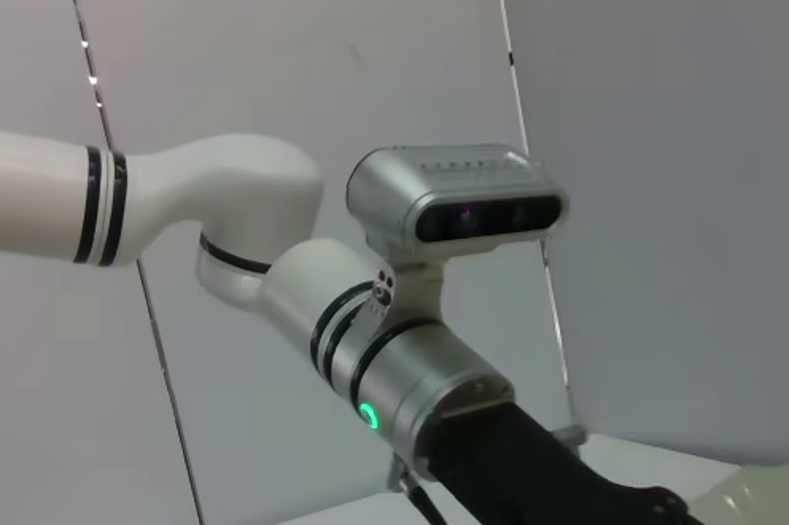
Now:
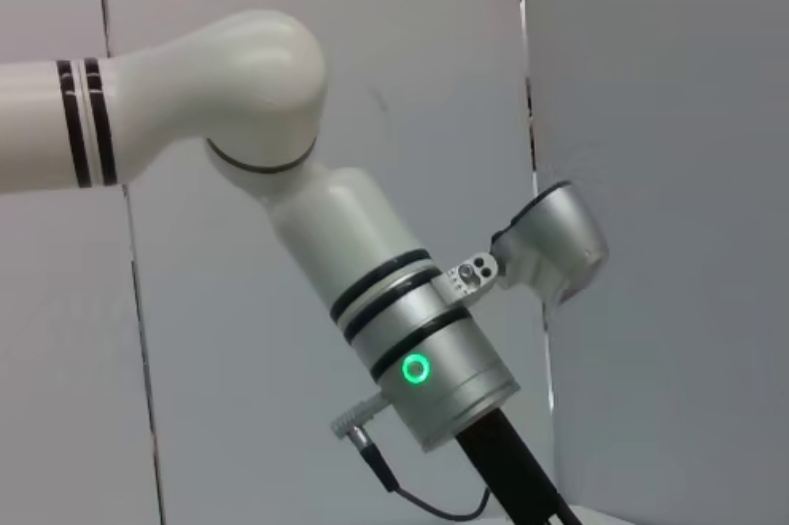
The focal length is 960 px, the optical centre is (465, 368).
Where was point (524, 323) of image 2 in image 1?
[523, 261]
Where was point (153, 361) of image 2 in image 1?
[164, 336]
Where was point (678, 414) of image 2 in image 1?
[682, 335]
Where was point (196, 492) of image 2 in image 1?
[221, 458]
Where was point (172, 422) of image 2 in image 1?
[190, 393]
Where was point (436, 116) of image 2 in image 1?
[415, 62]
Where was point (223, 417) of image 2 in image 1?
[239, 383]
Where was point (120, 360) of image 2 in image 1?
[132, 338]
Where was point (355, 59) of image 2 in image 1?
[328, 13]
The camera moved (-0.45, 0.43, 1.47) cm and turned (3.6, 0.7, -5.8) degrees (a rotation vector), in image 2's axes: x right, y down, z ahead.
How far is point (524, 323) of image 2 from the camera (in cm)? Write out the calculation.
In image 1: (523, 261)
Lens distortion: small
Without the rotation = (523, 261) rotated by (-3.6, -0.7, 5.8) degrees = (518, 327)
Shift in x = 518 - 524 = -6 px, too small to triangulate
Depth by eye ~ 101.4 cm
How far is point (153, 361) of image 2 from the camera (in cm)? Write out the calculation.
In image 1: (164, 336)
Lens distortion: small
Without the rotation = (164, 336) rotated by (-3.6, -0.7, 5.8) degrees = (153, 365)
Shift in y = 365 - 361 = 4 px, too small to triangulate
Depth by eye ~ 86.8 cm
